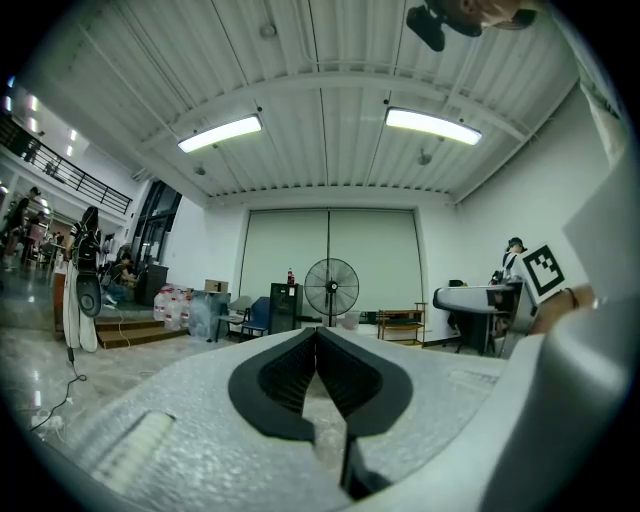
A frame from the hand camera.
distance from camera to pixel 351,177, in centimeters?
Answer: 254.8 cm.
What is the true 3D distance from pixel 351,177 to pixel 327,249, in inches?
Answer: 55.7 in.
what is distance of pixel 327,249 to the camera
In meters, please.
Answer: 2.838 m.
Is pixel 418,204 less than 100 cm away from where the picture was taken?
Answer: No.
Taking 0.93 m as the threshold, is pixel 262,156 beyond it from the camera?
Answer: Yes.
